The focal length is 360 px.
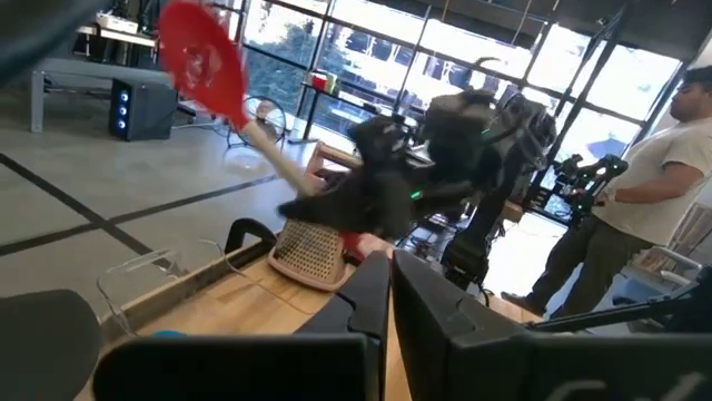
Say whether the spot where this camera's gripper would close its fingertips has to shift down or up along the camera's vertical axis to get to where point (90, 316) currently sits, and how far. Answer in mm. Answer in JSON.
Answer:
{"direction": "down", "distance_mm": 90}

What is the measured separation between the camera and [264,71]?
4810 millimetres

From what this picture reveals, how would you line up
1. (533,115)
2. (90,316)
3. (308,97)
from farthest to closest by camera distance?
(308,97) → (533,115) → (90,316)

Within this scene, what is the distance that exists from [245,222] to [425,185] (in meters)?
0.48

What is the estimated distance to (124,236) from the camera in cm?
197.9

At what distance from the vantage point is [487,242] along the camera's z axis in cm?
71.2

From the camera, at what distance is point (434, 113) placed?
14.11 inches

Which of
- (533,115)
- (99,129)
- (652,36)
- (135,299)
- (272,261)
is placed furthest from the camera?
(652,36)

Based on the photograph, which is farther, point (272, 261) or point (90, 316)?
point (272, 261)

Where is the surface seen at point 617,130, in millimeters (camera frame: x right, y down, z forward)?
(2799, -788, 3846)

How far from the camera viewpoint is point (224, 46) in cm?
30.2

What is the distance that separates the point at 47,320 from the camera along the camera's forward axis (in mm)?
318

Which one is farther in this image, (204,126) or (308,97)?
(308,97)

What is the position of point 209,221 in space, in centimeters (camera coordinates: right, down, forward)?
(-99.0, 11.3, 239.8)

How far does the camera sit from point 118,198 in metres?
2.29

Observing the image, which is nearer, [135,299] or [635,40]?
[135,299]

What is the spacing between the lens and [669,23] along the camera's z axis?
11.221 ft

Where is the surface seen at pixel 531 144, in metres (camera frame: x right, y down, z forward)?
(0.278, -0.096, 0.576)

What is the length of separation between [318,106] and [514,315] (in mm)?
4163

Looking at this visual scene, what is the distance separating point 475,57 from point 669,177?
9.709 feet

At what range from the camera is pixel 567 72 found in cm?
382.6

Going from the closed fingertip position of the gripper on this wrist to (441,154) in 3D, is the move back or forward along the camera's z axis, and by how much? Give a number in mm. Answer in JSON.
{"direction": "forward", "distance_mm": 258}

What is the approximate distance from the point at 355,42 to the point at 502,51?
1721 mm

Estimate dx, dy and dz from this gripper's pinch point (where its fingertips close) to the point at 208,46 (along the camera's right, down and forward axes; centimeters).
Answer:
(-13.5, -15.0, 18.8)

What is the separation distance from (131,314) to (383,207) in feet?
1.25

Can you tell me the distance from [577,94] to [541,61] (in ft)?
1.71

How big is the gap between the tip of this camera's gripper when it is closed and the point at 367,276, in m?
0.03
